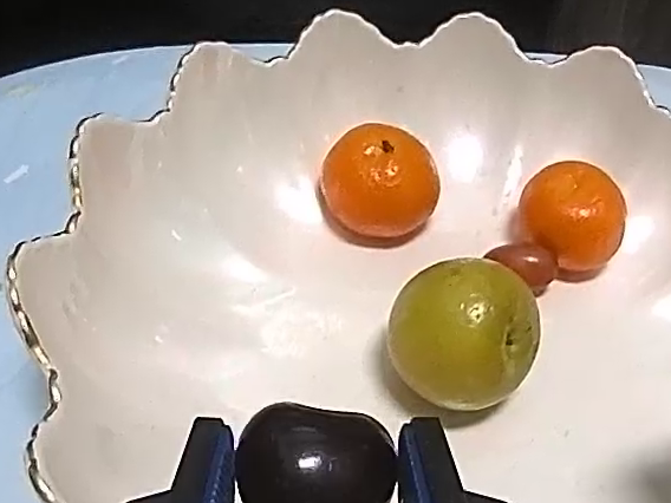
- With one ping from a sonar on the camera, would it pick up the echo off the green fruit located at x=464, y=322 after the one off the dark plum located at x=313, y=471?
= yes
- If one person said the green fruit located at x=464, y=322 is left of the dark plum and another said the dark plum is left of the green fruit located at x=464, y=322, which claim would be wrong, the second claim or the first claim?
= the first claim
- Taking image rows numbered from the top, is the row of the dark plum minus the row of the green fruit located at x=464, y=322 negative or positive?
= positive
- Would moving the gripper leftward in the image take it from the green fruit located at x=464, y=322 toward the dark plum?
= yes
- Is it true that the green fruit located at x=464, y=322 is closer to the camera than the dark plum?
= no
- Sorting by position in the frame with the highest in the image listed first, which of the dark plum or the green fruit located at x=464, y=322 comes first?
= the green fruit
